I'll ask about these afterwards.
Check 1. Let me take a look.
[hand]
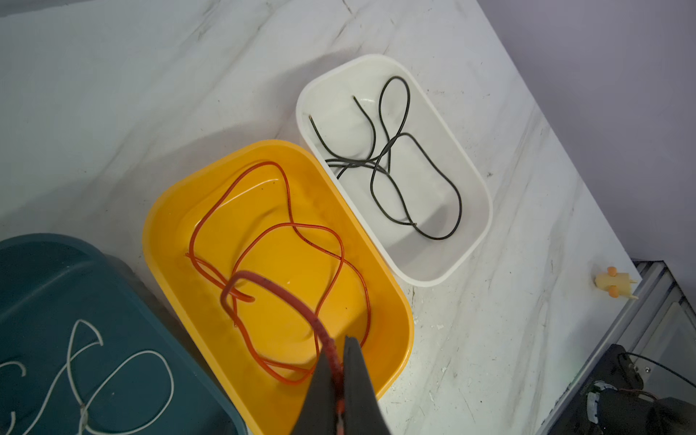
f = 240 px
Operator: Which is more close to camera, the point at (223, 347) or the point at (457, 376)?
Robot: The point at (223, 347).
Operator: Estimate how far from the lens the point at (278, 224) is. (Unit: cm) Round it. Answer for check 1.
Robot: 28 cm.
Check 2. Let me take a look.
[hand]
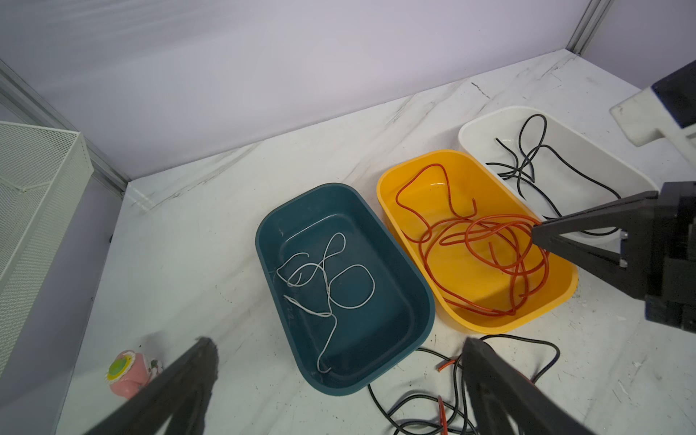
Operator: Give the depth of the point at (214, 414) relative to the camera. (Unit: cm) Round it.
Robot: 29 cm.
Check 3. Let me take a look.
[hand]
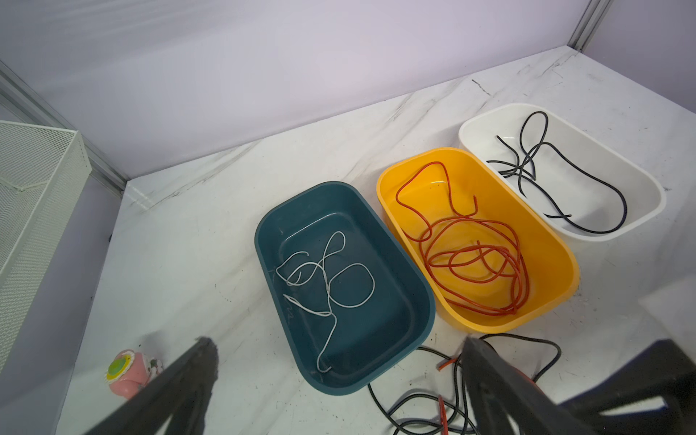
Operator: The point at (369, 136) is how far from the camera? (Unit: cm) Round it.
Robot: 52 cm.
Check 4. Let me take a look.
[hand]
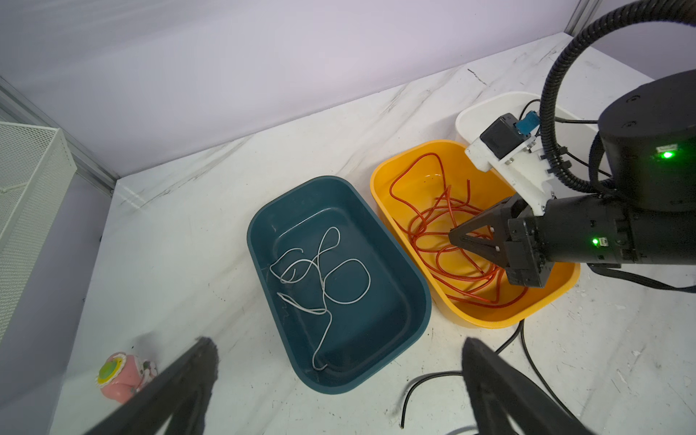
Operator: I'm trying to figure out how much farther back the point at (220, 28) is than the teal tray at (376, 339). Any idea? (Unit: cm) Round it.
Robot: 12 cm.
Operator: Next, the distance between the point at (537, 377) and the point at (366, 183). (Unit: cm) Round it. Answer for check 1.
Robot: 35 cm.
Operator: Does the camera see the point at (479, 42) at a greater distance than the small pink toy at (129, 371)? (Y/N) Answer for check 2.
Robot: Y.
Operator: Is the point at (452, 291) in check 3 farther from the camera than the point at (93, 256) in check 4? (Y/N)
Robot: N.
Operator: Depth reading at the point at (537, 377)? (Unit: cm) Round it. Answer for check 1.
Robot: 34 cm.
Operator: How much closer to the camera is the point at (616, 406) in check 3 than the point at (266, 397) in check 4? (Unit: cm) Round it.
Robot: 15 cm.
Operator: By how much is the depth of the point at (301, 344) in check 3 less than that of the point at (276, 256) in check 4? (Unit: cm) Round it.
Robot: 9 cm.
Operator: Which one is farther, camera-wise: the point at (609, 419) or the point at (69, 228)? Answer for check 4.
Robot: The point at (69, 228).
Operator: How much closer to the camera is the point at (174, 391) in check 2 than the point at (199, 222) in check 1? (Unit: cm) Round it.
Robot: 18 cm.
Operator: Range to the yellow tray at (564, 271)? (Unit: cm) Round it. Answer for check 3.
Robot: 28 cm.
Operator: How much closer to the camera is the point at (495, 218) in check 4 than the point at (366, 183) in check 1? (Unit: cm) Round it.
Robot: 8 cm.
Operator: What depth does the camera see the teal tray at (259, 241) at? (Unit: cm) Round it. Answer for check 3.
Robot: 34 cm.
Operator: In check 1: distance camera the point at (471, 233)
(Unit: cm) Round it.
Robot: 30 cm.
